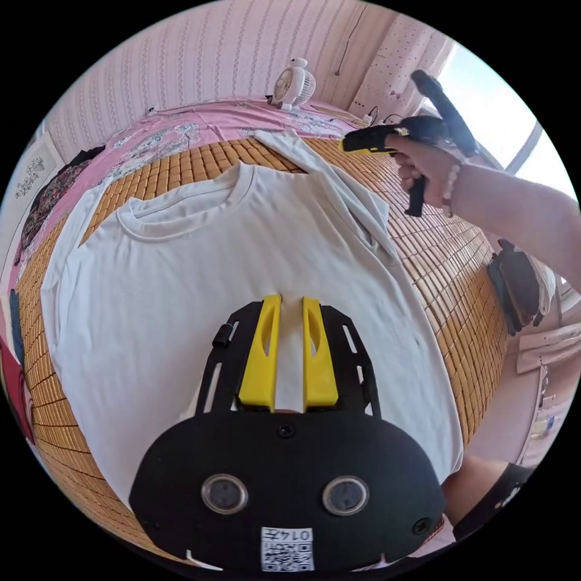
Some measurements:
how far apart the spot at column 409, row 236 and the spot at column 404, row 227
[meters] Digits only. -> 0.026
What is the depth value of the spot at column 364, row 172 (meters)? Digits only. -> 0.404
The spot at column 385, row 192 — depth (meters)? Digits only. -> 0.380
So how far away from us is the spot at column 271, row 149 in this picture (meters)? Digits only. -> 0.365
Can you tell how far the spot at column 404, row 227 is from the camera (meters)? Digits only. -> 0.325
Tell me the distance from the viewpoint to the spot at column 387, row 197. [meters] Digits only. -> 0.369
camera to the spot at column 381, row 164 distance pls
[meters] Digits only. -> 0.473
